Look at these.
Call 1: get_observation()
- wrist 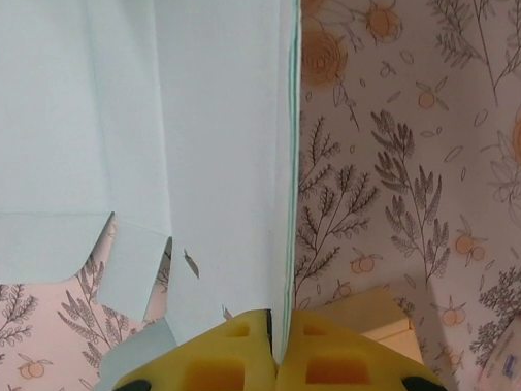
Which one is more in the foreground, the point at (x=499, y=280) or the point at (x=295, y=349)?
The nearer one is the point at (x=295, y=349).
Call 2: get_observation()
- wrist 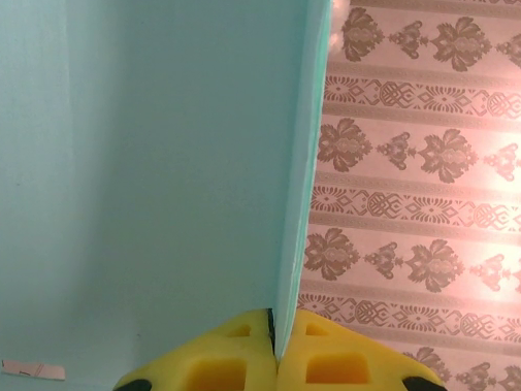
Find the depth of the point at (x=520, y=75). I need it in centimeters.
Its depth is about 48.9 cm.
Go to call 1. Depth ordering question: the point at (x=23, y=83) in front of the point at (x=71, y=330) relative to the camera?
Yes.
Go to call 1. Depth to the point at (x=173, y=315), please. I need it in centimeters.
Around 22.0 cm.
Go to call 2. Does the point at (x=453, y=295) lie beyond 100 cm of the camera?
No.
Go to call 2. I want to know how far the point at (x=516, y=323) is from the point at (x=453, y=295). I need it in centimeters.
About 8.8 cm apart.
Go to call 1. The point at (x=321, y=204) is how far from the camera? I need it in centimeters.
Estimated at 22.7 cm.
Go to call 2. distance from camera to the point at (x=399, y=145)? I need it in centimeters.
50.7 cm or so.
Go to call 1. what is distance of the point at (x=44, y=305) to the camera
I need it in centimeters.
About 23.1 cm.
